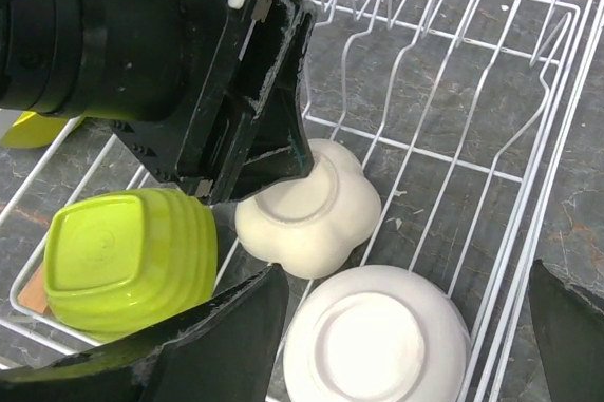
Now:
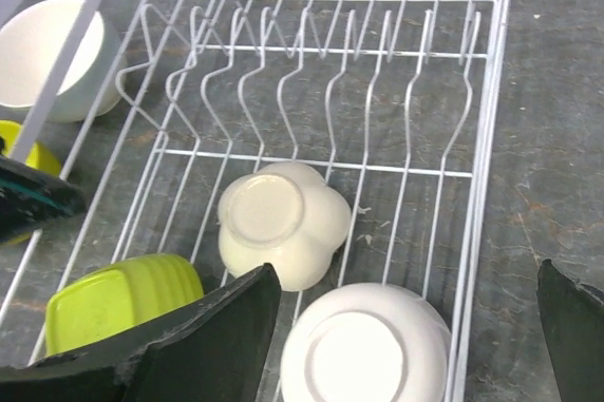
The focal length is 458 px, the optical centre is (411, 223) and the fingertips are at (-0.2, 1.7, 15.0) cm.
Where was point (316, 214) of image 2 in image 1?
[346, 204]
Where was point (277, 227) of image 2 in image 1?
[302, 208]
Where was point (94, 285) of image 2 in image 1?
[105, 207]
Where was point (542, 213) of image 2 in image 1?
[584, 236]
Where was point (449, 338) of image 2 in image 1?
[469, 344]
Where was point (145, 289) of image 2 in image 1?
[159, 221]
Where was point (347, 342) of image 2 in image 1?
[366, 324]
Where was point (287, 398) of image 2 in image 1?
[288, 371]
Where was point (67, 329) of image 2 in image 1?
[68, 247]
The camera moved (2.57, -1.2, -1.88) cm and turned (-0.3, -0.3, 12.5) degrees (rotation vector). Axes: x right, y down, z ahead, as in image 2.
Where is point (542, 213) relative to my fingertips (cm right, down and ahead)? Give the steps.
In image 1: (584, 236)
Lens distortion: small
With the camera's turn undone = (584, 236) rotated by (0.3, 0.3, -12.5) degrees = (585, 196)
Shift in x = 585 - 542 = 43 px
Pixels from centre = 585 - 411 = 174 px
Depth = (focal length × move right - pixels from centre × move ahead) / shift = (458 × 2.57 - 174 × (-1.88)) / 43 = (1177.06 - (-327.12)) / 43 = 1504.18 / 43 = 35.0 cm
Right of the camera = (x - centre x) × depth / focal length = (542 - 411) × 35.0 / 458 = 10.0 cm
Down from the camera = (y - centre y) × depth / focal length = (213 - 223) × 35.0 / 458 = -0.8 cm
From the fingertips = (right, down, depth) - fingertips = (10.0, -0.8, 35.0) - (-0.2, 1.7, 15.0) = (10.2, -2.5, 20.0) cm
Between the fingers? no
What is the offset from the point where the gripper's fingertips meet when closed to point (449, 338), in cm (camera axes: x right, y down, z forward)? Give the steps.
In image 1: (469, 344)
Lens distortion: small
With the camera's turn undone = (469, 344) rotated by (0.3, 0.3, -12.5) degrees = (496, 326)
Shift in x = 496 - 449 = 47 px
Pixels from centre = 496 - 411 = 85 px
Depth = (focal length × move right - pixels from centre × move ahead) / shift = (458 × 2.57 - 85 × (-1.88)) / 47 = (1177.06 - (-159.8)) / 47 = 1336.86 / 47 = 28.4 cm
Right of the camera = (x - centre x) × depth / focal length = (449 - 411) × 28.4 / 458 = 2.4 cm
Down from the camera = (y - centre y) × depth / focal length = (338 - 223) × 28.4 / 458 = 7.1 cm
From the fingertips = (right, down, depth) - fingertips = (2.4, 7.1, 28.4) - (-0.2, 1.7, 15.0) = (2.6, 5.4, 13.4) cm
Between the fingers? no
